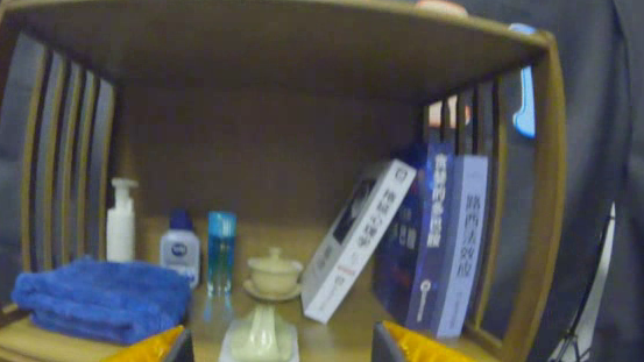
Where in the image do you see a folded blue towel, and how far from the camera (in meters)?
(104, 299), 0.330 meters

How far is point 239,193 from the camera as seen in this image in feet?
2.095

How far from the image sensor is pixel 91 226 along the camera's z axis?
1.731ft

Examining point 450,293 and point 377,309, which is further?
point 377,309

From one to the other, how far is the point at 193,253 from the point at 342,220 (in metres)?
0.239

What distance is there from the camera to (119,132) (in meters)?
0.599

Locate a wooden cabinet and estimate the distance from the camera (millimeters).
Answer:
[267, 218], 645 millimeters

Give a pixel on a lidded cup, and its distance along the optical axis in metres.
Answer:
[275, 272], 0.536 metres

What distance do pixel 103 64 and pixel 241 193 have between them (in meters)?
0.332

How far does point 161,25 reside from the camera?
33.4 cm

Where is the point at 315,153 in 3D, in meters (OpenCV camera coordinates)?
(-0.012, -0.055, 0.658)

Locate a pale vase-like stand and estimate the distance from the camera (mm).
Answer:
(260, 343), 329 mm

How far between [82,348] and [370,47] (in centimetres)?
48.7

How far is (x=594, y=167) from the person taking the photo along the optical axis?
0.824m

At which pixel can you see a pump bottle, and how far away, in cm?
(121, 220), 52.8 cm

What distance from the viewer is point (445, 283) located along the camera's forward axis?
0.446 meters

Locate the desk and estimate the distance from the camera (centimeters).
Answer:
(348,359), 37.0 centimeters

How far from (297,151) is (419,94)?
235mm

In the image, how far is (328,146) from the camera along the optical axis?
0.661 meters

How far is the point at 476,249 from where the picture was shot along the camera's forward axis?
17.42 inches

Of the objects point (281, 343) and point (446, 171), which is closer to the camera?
point (281, 343)

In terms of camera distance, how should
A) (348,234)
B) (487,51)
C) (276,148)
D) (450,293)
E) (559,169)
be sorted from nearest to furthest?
1. (559,169)
2. (487,51)
3. (450,293)
4. (348,234)
5. (276,148)

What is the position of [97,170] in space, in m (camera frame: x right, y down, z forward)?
(-0.368, -0.021, 0.551)
